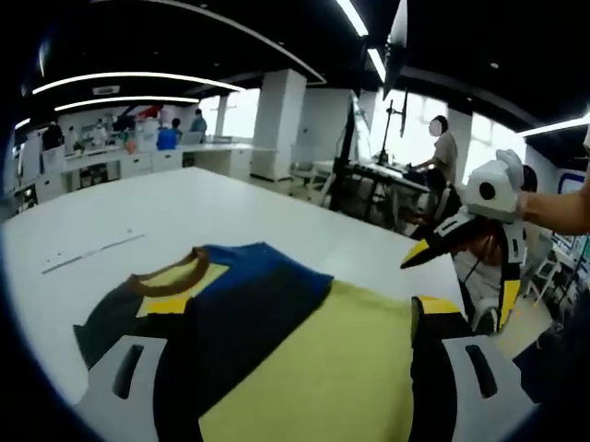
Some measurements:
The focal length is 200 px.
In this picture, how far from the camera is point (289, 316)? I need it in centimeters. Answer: Maybe 20.1 centimeters.
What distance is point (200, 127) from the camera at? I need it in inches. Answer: Roughly 132.0 inches.
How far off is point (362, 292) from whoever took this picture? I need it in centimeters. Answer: Somewhere near 25.7 centimeters.
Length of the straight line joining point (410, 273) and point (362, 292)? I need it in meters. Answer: Roughly 0.135 meters in a straight line.
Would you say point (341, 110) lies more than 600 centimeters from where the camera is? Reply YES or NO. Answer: NO
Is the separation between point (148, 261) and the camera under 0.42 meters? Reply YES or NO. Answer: YES
